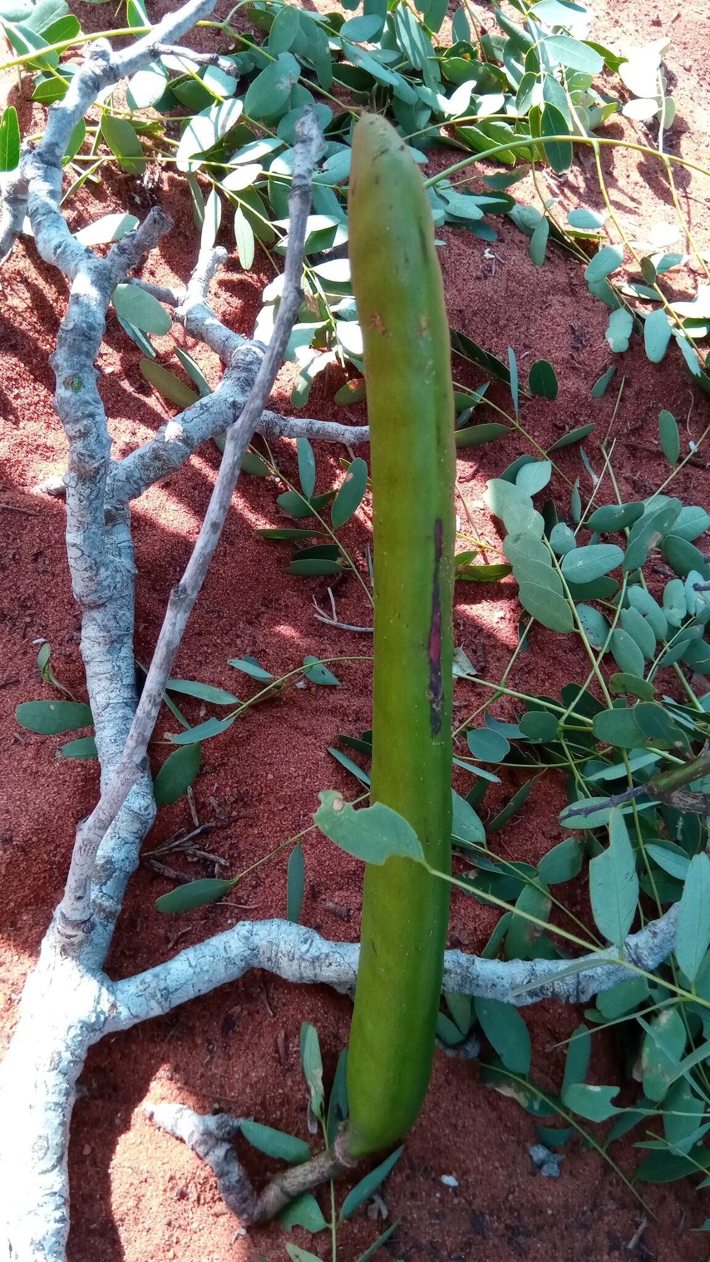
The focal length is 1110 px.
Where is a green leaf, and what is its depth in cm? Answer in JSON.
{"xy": [614, 883], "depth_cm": 43.8}
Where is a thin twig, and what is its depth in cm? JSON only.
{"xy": [197, 558], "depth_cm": 38.2}
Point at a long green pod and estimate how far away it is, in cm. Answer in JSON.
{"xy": [400, 630], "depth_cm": 40.1}
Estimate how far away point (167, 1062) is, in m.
0.480
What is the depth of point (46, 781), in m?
0.532
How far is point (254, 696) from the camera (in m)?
0.577
